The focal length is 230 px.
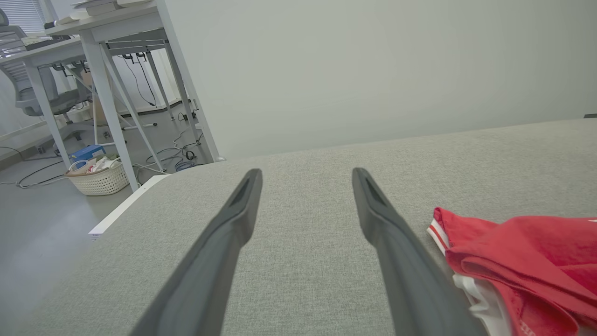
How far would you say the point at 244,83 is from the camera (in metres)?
0.684

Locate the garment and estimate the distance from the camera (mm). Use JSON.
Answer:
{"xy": [522, 261], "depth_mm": 159}

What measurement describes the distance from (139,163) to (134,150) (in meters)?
0.354

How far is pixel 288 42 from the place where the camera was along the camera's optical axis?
0.612 m

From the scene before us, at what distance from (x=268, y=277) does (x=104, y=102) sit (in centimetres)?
112.7

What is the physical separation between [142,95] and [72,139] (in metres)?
0.892

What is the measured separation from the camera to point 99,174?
46.68 inches

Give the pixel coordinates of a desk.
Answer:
(107, 56)

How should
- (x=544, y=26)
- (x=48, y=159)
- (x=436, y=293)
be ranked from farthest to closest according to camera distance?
(x=48, y=159) > (x=544, y=26) > (x=436, y=293)

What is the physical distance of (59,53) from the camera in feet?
3.634

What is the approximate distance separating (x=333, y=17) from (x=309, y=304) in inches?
24.41

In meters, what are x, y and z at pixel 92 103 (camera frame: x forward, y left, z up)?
(2.062, 1.938, 0.533)

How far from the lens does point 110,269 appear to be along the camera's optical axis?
289 millimetres

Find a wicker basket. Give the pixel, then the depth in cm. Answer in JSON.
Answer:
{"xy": [98, 177], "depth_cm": 119.1}

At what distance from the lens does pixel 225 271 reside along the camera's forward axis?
0.066 m

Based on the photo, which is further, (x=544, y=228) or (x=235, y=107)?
(x=235, y=107)

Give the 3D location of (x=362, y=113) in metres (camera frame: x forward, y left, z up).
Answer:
(0.688, -0.196, 0.141)

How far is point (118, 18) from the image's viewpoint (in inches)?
30.16

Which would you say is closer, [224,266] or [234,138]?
[224,266]

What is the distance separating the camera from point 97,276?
11.09 inches
